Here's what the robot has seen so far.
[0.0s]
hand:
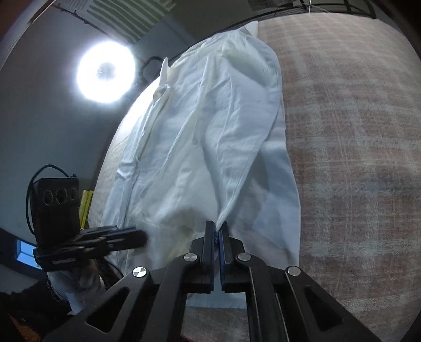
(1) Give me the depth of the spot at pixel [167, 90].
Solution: About 300 millimeters
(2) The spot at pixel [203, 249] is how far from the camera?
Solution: About 89 millimeters
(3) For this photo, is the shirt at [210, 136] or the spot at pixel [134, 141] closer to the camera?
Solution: The shirt at [210, 136]
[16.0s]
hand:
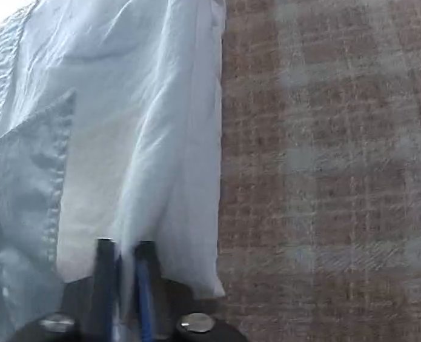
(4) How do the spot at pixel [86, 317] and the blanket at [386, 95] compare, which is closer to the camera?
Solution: The spot at pixel [86, 317]
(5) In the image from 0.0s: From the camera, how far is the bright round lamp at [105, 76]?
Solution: About 506 millimeters
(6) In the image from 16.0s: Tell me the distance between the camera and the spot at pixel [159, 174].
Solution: About 128 millimeters
